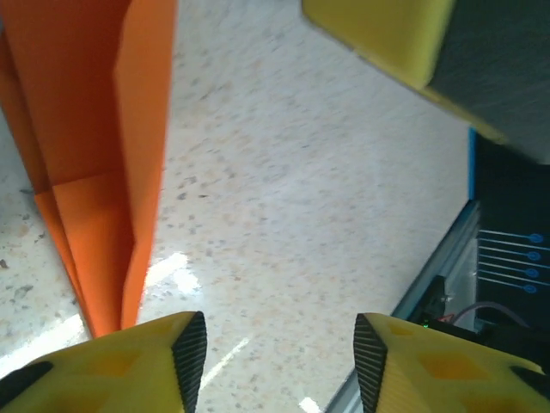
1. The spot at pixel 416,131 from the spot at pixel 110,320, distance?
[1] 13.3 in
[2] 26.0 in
[1] 13.3 in
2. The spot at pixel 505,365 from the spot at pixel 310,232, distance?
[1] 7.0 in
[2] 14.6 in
[1] 7.0 in
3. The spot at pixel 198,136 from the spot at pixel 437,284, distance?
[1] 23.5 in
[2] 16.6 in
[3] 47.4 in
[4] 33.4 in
[2] 16.6 in
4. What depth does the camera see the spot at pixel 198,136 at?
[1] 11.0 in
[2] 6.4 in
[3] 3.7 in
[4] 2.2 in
[2] 6.4 in
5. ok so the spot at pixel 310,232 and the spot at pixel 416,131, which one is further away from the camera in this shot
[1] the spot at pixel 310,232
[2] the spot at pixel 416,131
[2] the spot at pixel 416,131
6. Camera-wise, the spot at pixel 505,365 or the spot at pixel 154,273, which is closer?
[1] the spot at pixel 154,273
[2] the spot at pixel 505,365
[2] the spot at pixel 505,365
